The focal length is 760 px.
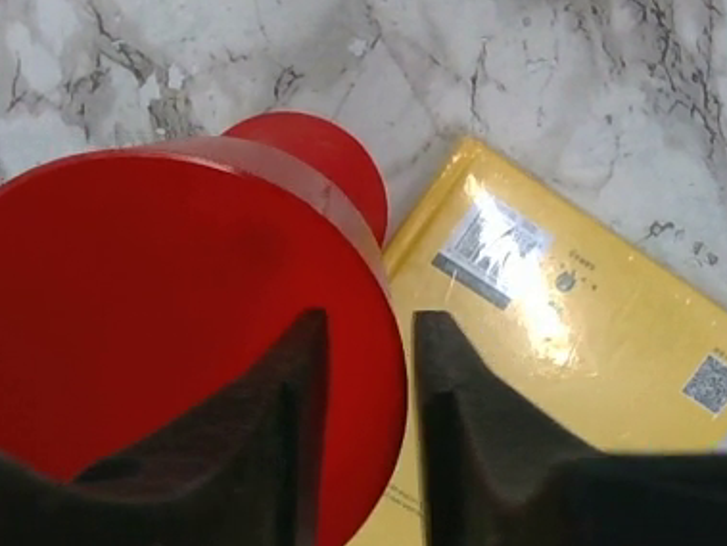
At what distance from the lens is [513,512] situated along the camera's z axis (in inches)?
1.76

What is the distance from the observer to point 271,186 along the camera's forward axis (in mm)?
118

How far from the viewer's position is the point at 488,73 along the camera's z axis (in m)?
0.269

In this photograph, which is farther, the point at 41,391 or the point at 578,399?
the point at 578,399

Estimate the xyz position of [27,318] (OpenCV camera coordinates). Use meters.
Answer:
(-0.055, 0.007, 0.126)

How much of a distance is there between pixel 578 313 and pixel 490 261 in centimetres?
3.8

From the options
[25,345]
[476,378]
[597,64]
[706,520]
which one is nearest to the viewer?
[706,520]

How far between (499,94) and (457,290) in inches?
2.87

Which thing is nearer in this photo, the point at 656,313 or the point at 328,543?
the point at 328,543

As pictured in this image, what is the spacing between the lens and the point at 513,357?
11.02 inches

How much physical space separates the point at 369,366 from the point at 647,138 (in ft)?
0.625

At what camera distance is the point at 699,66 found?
264 mm

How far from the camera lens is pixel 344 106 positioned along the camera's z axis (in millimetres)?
274

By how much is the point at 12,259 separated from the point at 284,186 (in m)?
0.045

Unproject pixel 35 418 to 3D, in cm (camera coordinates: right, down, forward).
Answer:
(-5.5, 2.4, 13.1)

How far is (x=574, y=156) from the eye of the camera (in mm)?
274

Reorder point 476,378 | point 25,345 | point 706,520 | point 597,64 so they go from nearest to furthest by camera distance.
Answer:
point 706,520 → point 476,378 → point 25,345 → point 597,64

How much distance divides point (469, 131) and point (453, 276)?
54 mm

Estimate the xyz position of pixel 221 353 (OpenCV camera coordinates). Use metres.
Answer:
(-0.023, 0.013, 0.128)

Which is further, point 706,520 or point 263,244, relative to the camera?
point 263,244

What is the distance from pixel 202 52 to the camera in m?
0.272

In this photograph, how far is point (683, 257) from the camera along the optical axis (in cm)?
28.2

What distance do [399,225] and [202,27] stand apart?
10.1 centimetres
